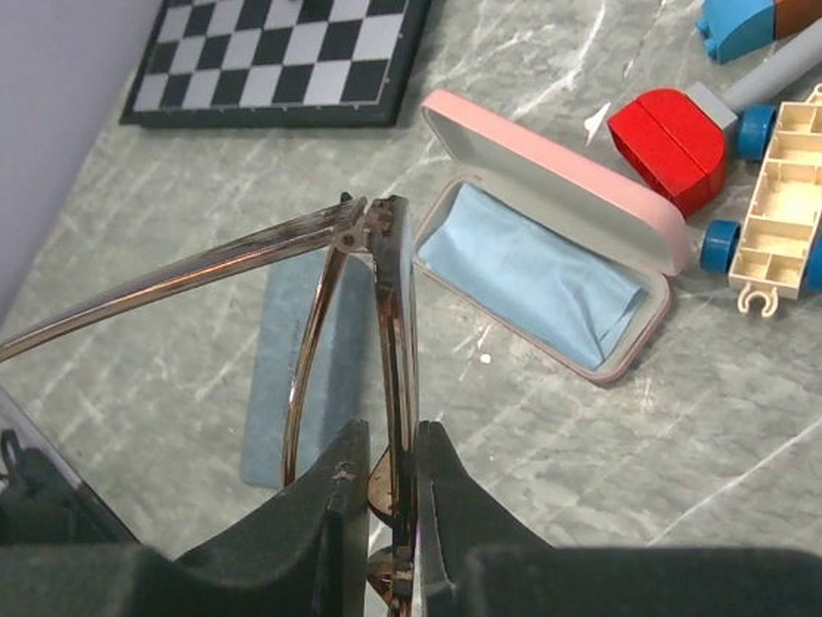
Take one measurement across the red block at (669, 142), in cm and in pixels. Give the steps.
Physical size ≈ 6.7 cm
Opposite edges: (631, 104), (717, 190)
Size in the image = sqrt((717 - 631)^2 + (190 - 104)^2) = 122 px
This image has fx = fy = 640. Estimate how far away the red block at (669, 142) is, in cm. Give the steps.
Distance from the camera = focal length * physical size / size in the image = 640 * 6.7 / 122 = 35.1 cm
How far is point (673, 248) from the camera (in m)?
0.298
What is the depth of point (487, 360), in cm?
39.5
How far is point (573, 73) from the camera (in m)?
0.413
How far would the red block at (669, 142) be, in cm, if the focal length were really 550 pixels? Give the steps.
Distance from the camera = focal length * physical size / size in the image = 550 * 6.7 / 122 = 30.2 cm
